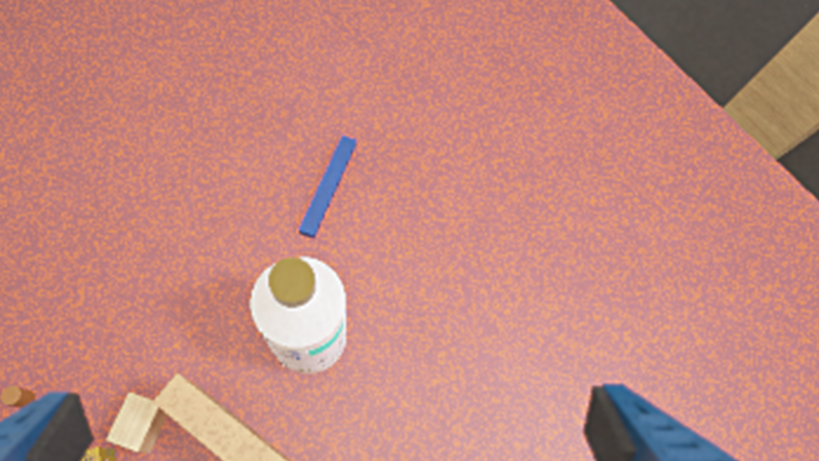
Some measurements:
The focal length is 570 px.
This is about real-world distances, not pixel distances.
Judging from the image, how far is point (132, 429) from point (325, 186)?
approx. 26.5 cm
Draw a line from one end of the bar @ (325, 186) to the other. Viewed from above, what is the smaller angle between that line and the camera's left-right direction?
approx. 71°
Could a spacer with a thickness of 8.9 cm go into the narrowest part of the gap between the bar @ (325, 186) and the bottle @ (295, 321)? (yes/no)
no
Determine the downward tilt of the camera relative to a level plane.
approx. 65°
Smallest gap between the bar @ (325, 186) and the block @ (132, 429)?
approx. 18.7 cm
